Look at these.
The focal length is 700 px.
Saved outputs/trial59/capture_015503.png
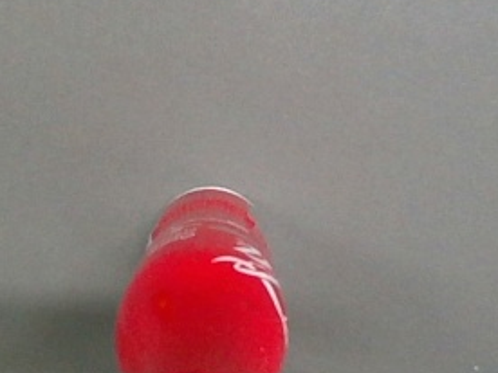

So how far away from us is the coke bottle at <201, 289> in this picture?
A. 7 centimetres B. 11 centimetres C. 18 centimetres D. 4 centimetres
C
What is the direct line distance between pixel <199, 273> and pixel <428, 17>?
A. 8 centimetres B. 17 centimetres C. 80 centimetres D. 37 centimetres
B
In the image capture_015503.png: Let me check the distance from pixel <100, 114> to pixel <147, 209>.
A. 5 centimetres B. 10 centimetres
A
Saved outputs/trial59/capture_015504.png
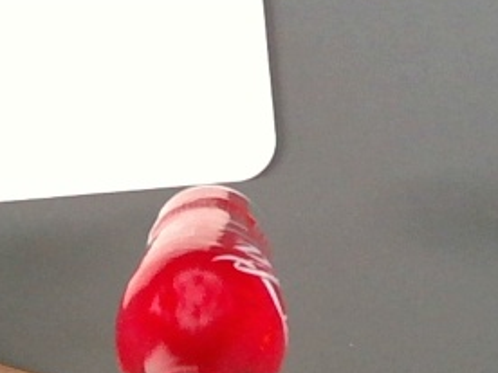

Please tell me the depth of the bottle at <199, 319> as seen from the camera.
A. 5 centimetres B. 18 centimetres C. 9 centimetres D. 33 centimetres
B
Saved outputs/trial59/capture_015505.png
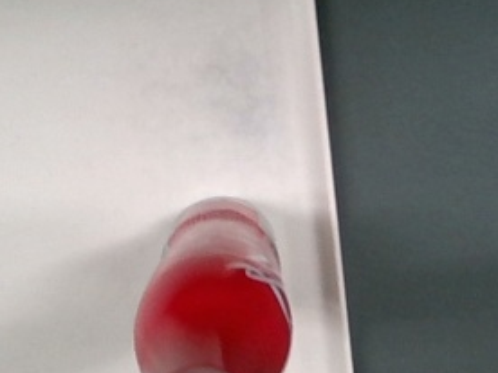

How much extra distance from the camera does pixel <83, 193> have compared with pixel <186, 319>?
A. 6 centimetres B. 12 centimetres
B
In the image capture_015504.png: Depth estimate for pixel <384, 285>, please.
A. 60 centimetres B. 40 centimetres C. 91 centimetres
A
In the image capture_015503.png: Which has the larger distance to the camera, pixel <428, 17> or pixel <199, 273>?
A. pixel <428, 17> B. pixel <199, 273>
A
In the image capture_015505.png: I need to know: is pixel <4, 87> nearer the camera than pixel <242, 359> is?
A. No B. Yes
A
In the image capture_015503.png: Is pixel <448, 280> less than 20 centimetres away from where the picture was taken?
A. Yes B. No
B
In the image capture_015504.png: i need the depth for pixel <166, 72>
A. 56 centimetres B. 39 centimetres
A
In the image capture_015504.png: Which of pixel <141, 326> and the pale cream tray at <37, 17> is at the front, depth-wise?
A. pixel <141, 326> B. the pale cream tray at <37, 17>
A
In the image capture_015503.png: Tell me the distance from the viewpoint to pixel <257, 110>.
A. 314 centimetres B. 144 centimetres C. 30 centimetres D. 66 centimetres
C
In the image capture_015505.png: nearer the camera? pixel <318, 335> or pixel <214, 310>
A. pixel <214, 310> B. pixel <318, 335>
A
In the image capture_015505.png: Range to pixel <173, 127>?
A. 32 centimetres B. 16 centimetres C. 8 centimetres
A
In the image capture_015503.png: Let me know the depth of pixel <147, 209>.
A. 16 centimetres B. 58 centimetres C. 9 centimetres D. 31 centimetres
D
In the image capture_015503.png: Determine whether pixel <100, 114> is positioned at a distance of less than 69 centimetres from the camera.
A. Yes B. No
A
